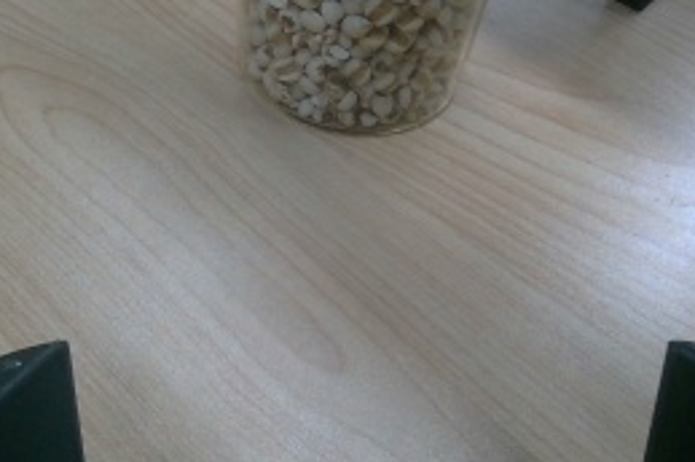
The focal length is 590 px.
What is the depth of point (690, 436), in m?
0.081
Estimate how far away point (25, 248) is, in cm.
13.1
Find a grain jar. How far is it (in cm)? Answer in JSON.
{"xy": [363, 63], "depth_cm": 14.1}
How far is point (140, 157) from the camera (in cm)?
14.9
